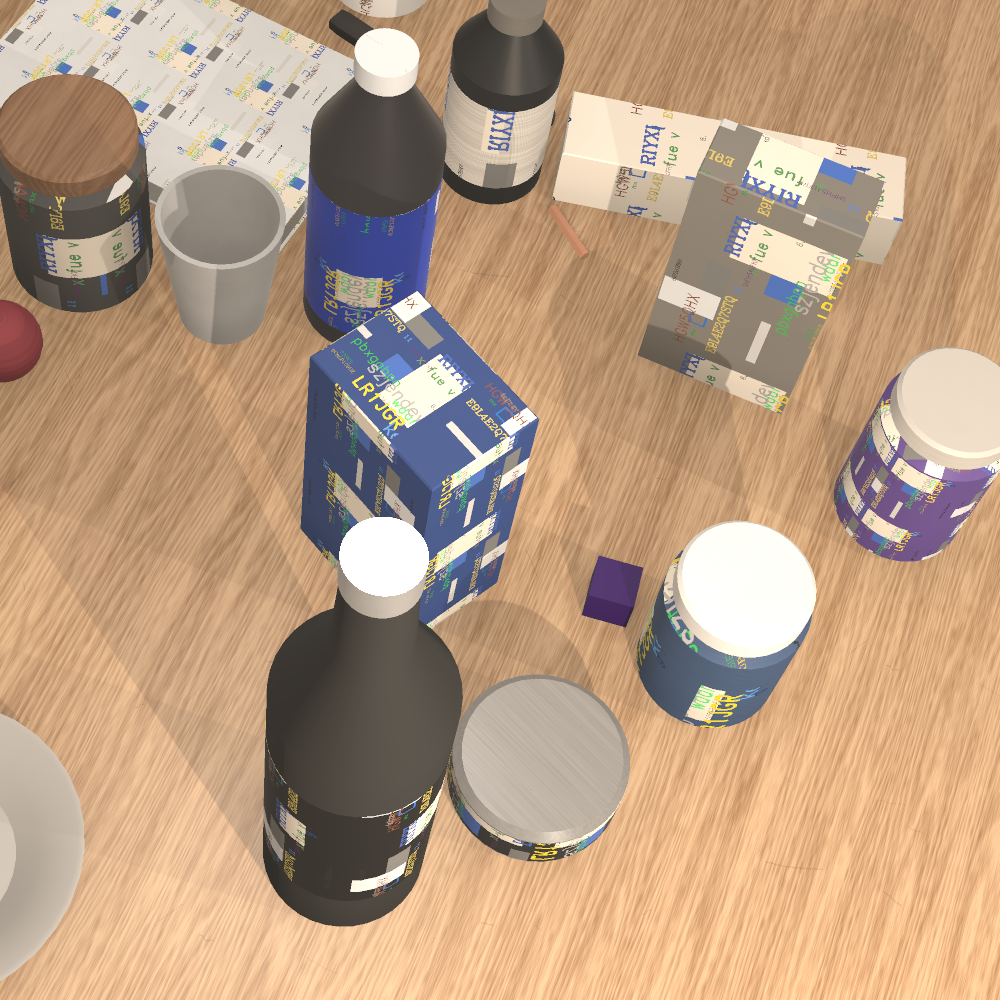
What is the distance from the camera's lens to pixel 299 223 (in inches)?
42.02

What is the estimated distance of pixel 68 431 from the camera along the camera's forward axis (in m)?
0.986

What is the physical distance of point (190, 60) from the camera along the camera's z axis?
42.97 inches

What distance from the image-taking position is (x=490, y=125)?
1.032m

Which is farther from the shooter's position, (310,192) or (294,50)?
(294,50)

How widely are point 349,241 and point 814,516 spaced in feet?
0.945

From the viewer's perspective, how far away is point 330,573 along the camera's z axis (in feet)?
3.164

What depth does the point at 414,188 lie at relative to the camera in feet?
3.011

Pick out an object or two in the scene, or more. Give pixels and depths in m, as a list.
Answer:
- bottle (358, 736): 0.700 m

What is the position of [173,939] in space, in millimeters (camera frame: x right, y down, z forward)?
(-149, 201, 865)

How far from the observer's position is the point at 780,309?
97.1 cm

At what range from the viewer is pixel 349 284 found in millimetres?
980

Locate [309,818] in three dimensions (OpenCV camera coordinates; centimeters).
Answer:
(-7.7, 12.8, 76.2)

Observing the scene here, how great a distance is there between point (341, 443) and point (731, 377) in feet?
0.873

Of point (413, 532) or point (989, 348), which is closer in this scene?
point (413, 532)

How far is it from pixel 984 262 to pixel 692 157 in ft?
0.620

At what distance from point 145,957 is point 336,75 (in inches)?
20.37
